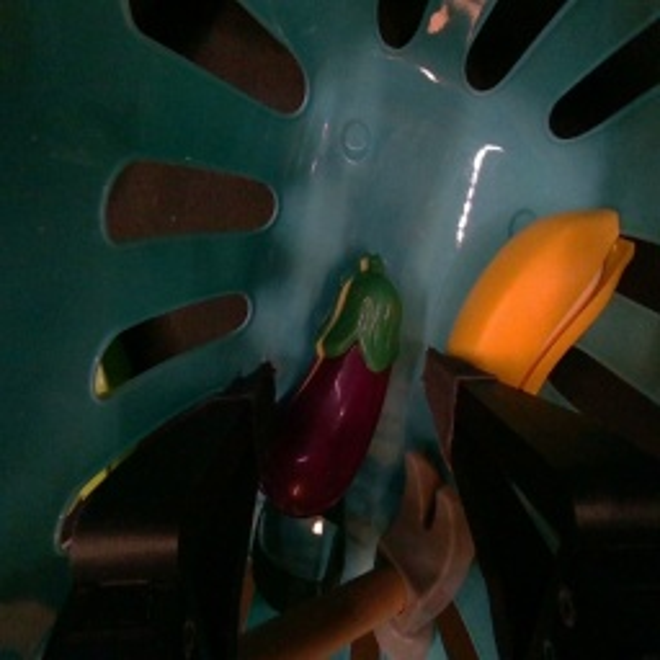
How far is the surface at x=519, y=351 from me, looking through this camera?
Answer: approximately 13.6 cm
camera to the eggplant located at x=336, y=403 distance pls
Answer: approximately 14.3 cm
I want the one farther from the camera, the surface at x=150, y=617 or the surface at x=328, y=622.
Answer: the surface at x=328, y=622
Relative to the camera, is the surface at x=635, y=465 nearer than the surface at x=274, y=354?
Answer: yep
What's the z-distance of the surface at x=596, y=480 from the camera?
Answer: approximately 7.3 cm
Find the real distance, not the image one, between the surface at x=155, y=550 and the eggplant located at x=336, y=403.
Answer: approximately 8.1 cm
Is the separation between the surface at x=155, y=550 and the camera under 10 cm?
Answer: yep
